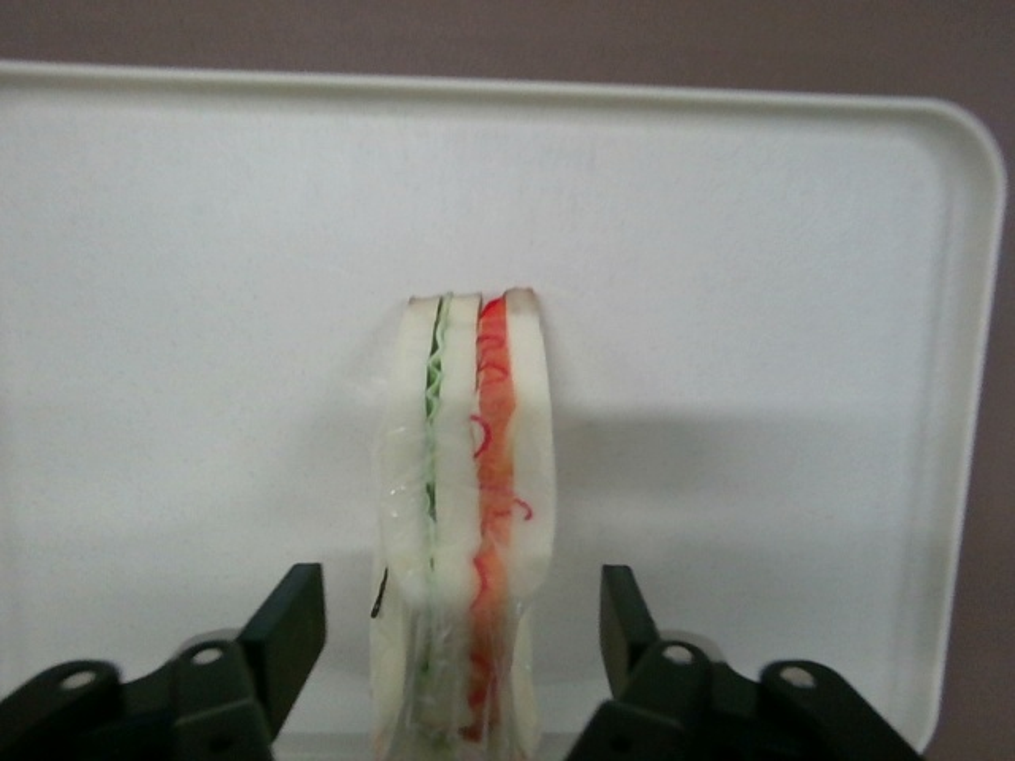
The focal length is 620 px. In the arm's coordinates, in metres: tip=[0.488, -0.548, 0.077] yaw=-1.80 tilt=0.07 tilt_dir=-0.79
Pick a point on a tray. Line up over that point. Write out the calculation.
Tray: at (191, 317)
Spot straight below the gripper: (466, 585)
Gap right in the picture ≈ -0.100 m
Gap up in the picture ≈ 0.072 m
Picture right, in the arm's axes = (cos(yaw), sin(yaw)) = (cos(-1.80), sin(-1.80)) = (-0.227, -0.974)
Picture up, in the arm's axes = (-sin(yaw), cos(yaw)) = (0.974, -0.227)
Move = gap right × picture right + gap up × picture up = -0.100 × (-0.227, -0.974) + 0.072 × (0.974, -0.227) = (0.093, 0.081) m
Target = tip + move = (0.488, -0.548) + (0.093, 0.081) = (0.581, -0.467) m
Length of the move = √(0.093² + 0.081²) = 0.123 m
Lined up before moving (within 0.02 m)? 0.123 ≥ 0.02, so no
